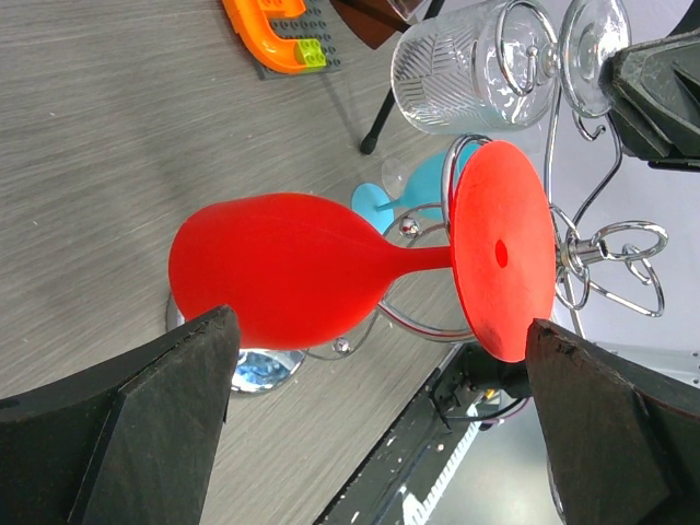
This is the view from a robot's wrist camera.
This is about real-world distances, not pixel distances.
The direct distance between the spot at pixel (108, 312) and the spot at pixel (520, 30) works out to 36 centimetres.
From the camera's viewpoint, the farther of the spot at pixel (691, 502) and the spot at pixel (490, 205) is the spot at pixel (490, 205).
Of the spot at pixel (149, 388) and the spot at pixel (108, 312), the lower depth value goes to the spot at pixel (149, 388).
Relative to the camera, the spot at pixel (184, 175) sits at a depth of 45 centimetres.
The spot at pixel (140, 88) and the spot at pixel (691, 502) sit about 48 centimetres from each other.
